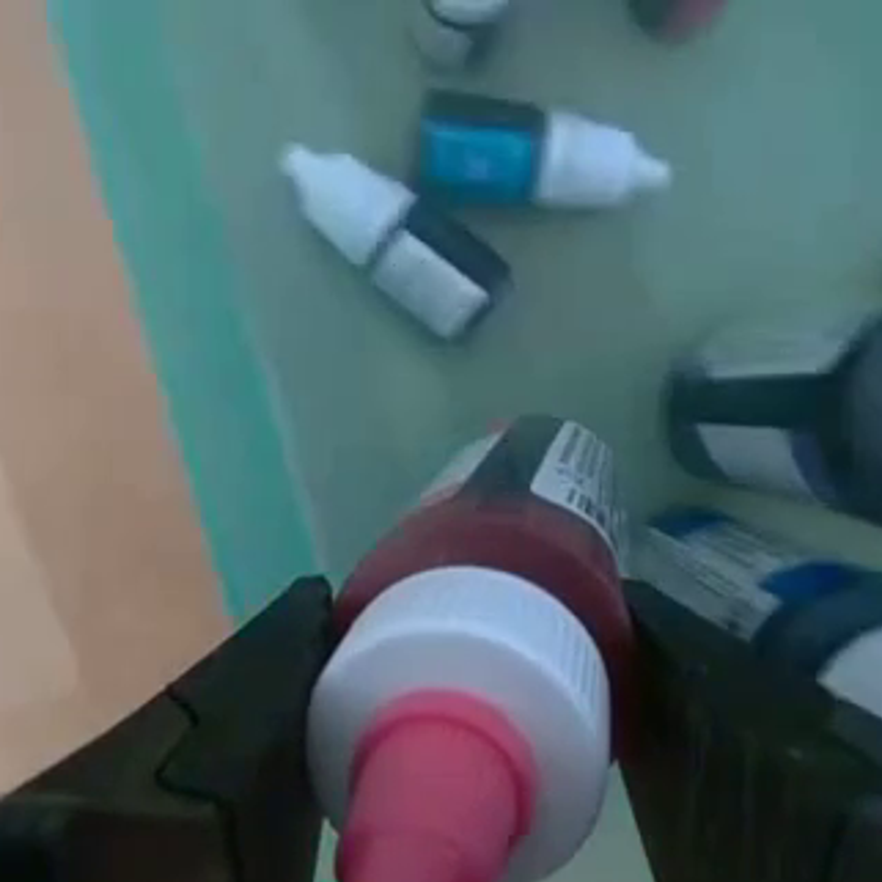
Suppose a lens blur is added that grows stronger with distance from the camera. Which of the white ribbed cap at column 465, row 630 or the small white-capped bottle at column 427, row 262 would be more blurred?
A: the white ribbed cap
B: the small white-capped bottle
B
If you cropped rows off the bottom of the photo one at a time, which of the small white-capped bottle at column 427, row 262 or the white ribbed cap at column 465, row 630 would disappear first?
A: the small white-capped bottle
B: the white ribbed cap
B
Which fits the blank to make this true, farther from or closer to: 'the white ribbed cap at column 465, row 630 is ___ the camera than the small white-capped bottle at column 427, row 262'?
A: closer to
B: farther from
A
